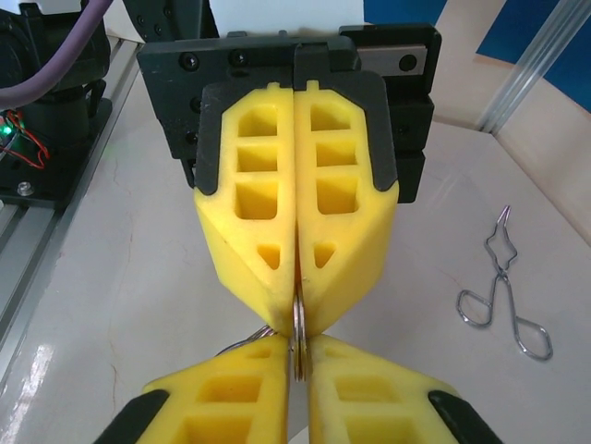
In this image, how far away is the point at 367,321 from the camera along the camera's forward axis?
347mm

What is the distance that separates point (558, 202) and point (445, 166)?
0.234 metres

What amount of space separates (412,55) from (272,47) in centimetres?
4.8

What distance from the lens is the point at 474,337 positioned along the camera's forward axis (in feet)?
1.206

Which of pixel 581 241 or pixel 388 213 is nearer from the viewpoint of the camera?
pixel 388 213

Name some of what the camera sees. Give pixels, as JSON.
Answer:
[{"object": "keyring", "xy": [297, 326]}]

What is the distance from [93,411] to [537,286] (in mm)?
493

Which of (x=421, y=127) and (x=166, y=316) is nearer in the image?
(x=421, y=127)

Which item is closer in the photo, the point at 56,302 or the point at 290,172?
the point at 290,172

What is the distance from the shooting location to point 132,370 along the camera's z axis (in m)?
0.261

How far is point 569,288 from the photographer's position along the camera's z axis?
46.8 cm

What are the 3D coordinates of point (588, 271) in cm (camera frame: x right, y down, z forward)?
(41.8, 7.0, 50.9)

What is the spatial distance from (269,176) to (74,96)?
13.70 inches

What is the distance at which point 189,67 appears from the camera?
118 mm

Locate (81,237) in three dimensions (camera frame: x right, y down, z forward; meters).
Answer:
(-0.192, 0.014, 0.327)

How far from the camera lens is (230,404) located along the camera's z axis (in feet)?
0.197

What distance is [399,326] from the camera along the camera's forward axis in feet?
1.154

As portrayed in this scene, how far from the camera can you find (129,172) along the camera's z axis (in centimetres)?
40.1
